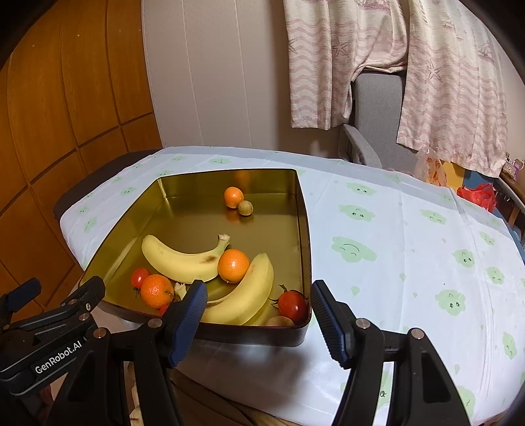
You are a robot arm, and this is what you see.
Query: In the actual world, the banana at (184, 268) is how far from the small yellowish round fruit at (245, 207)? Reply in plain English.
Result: The distance is about 14.5 cm.
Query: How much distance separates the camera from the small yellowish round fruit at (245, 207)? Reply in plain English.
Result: 32.3 cm or so.
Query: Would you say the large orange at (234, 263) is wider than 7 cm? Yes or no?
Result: no
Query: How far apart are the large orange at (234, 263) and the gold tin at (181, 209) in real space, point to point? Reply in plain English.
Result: Somewhere around 20.8 cm.
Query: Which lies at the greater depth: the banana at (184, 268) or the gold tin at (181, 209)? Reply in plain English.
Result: That's the gold tin.
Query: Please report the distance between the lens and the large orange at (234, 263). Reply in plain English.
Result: I'd say 21.8 cm.
